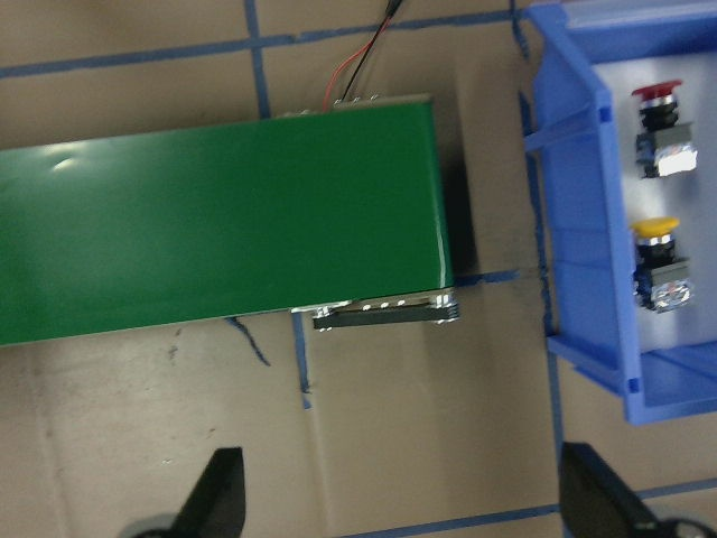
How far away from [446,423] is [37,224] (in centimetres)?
39.3

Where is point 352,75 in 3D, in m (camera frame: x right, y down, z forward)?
(-0.008, -0.174, 0.469)

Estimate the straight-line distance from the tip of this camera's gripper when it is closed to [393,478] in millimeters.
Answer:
376

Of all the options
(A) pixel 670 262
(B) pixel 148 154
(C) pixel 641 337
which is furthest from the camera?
(C) pixel 641 337

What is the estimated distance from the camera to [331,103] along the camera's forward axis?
0.470m

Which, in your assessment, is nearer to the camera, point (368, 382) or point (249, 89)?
point (249, 89)

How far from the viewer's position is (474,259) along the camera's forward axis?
19.29 inches

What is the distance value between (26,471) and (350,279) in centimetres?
36.4

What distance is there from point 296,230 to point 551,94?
9.38 inches

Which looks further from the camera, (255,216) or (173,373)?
(173,373)

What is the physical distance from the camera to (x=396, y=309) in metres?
0.425

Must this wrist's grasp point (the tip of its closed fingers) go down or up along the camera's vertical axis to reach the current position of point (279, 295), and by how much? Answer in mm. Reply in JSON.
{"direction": "up", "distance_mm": 37}

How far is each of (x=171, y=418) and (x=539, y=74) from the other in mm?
455

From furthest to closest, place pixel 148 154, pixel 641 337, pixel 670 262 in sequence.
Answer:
pixel 641 337 > pixel 670 262 > pixel 148 154

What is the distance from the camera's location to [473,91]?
0.476 meters

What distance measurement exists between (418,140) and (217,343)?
0.258 metres

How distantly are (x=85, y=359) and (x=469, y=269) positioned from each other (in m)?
0.366

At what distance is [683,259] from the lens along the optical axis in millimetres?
441

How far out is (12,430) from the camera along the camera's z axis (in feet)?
1.584

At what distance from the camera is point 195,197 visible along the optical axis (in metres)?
0.403

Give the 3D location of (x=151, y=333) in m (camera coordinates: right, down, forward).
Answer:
(-0.193, 0.059, 0.481)

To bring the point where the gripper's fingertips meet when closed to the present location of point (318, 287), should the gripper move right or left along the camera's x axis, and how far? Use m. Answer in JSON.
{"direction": "left", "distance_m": 0.045}

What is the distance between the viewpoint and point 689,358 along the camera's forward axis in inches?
17.76

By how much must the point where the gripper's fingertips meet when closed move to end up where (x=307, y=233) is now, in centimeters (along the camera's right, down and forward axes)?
(-5.4, -8.5, 25.0)

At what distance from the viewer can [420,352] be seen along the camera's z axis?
496mm

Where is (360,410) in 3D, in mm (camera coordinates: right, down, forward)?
(-1, 136, 498)

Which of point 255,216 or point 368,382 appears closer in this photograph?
point 255,216
